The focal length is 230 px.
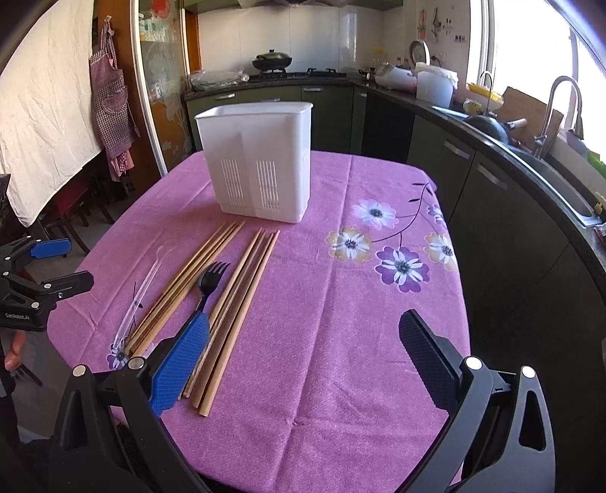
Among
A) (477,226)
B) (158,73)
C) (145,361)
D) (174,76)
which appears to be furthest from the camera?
(174,76)

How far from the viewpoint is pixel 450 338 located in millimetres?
199

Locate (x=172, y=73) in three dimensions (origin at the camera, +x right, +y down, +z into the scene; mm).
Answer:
(-909, -1252, 1105)

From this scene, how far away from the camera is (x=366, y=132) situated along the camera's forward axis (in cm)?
139.1

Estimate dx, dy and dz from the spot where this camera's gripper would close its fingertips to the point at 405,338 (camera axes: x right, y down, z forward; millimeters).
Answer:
(50, 7, -29)

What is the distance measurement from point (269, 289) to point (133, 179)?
5.087ft

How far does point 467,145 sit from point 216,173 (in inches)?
28.73

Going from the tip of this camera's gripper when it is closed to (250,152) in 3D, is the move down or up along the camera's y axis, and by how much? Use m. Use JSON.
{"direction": "up", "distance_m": 0.154}

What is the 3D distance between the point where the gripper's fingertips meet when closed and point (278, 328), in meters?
0.10

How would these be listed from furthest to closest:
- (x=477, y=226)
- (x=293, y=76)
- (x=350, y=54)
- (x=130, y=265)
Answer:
1. (x=350, y=54)
2. (x=293, y=76)
3. (x=477, y=226)
4. (x=130, y=265)

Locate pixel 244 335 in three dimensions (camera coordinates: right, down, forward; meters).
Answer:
(-0.056, 0.084, 0.215)

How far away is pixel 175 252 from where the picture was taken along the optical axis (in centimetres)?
29.6

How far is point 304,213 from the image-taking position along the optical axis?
340 millimetres

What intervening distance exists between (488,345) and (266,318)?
723mm

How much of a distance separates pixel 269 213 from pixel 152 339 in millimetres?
226

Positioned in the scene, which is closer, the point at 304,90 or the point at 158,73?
the point at 158,73

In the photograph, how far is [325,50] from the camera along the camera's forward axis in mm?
1567

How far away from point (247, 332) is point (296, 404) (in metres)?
0.09

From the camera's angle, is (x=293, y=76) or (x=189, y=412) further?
(x=293, y=76)

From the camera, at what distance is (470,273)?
2.051 ft

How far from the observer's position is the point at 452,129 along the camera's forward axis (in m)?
0.60

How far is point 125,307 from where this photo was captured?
23.1 centimetres

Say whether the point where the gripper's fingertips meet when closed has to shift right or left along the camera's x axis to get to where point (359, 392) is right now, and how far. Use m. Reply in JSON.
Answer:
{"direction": "right", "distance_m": 0.050}

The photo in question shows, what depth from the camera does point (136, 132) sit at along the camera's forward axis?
985 millimetres

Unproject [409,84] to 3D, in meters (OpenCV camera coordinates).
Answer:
(0.668, -1.017, 1.049)

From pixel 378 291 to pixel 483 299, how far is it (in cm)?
58.6

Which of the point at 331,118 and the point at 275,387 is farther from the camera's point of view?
the point at 331,118
